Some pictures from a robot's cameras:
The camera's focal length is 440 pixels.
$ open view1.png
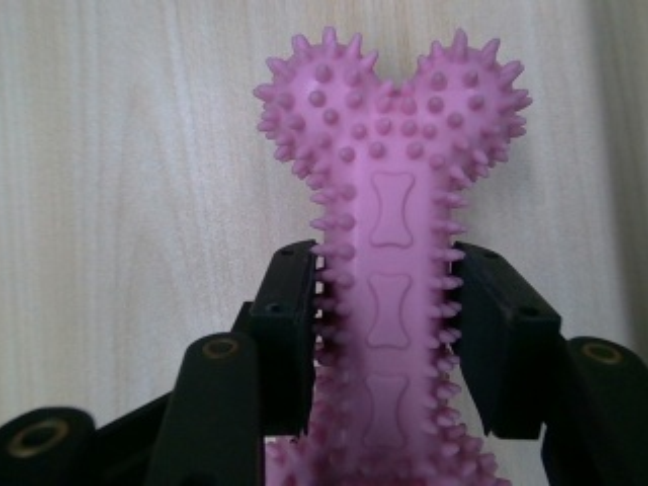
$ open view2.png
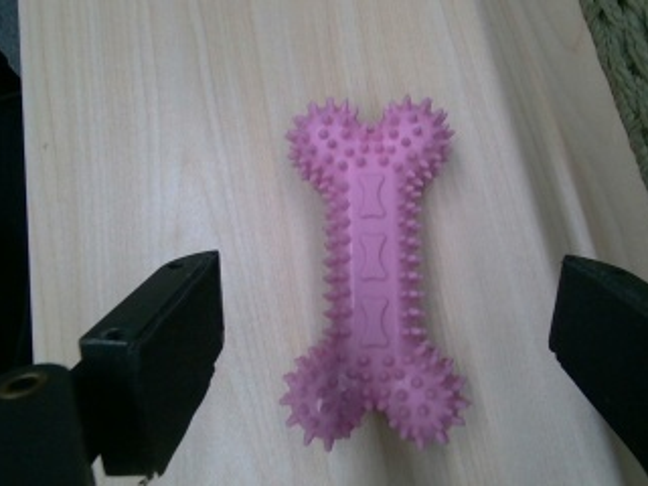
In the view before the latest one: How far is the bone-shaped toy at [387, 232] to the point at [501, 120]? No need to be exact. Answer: 3 cm
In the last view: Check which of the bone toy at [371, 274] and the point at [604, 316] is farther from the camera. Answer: the bone toy at [371, 274]
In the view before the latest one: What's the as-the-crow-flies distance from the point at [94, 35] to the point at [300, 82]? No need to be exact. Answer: 9 cm
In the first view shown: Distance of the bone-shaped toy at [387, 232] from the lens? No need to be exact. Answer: 7 cm
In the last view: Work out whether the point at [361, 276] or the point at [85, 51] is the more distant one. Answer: the point at [85, 51]
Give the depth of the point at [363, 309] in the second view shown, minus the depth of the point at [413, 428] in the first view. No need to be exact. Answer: 7 cm
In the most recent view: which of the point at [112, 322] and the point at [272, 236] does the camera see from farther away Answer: the point at [272, 236]
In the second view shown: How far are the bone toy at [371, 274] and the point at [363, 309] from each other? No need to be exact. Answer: 1 cm
